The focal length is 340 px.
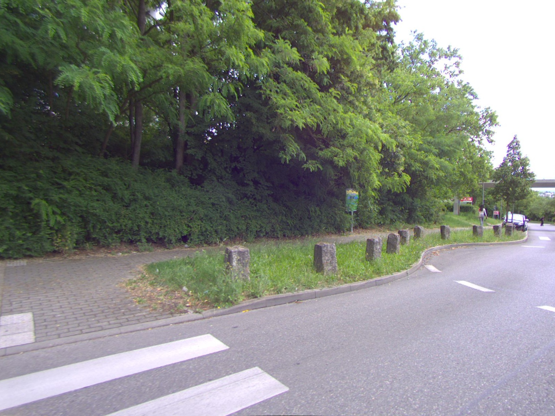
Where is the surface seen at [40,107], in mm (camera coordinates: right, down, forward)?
(-6106, -2482, 9057)

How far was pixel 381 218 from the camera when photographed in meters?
18.7

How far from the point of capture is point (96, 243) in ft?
26.5

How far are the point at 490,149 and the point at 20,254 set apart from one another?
192 feet

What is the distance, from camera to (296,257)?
7.43m

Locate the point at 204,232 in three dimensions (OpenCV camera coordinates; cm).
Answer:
(-207, 68, 972)

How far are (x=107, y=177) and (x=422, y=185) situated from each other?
20234mm

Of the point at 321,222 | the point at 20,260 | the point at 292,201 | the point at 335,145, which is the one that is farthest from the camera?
the point at 321,222

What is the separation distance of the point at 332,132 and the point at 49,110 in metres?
7.32

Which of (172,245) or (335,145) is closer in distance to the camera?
(172,245)

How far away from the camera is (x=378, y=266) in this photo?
7.29 m

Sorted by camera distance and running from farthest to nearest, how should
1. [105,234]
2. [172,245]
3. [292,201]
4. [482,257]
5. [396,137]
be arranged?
1. [292,201]
2. [396,137]
3. [482,257]
4. [172,245]
5. [105,234]

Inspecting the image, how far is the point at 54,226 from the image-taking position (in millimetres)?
7287

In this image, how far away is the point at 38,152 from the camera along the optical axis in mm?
7989

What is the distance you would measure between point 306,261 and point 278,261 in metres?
0.60

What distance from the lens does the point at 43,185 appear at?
7096mm

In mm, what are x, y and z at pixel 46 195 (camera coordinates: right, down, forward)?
(-4711, -247, 7136)

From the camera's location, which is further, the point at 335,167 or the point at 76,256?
the point at 335,167

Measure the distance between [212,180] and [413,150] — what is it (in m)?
11.0

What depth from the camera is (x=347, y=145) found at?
909cm

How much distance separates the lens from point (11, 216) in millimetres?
6859

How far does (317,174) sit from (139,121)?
6.68 m

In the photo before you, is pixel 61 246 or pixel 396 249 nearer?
pixel 61 246
